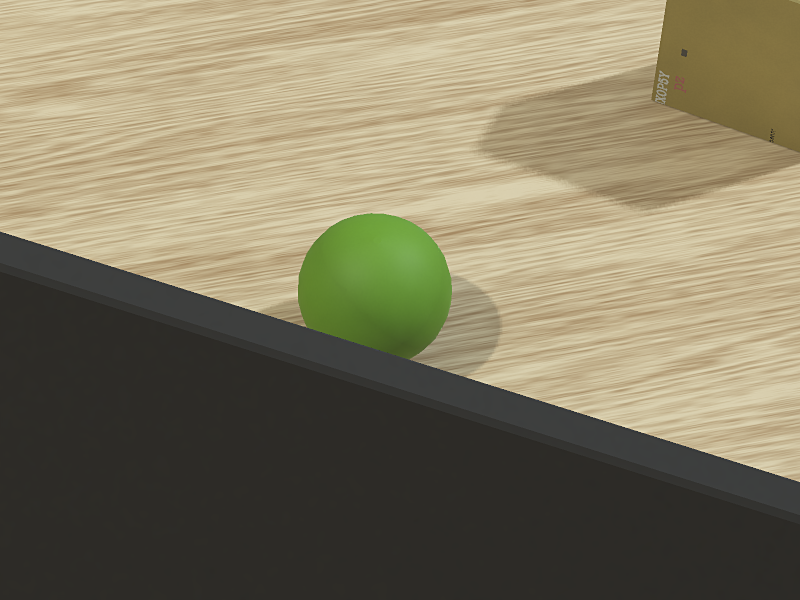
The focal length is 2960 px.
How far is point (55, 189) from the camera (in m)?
1.15
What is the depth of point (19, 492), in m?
0.55
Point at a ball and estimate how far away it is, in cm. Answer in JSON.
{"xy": [376, 284], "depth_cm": 105.8}
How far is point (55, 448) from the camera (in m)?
0.53
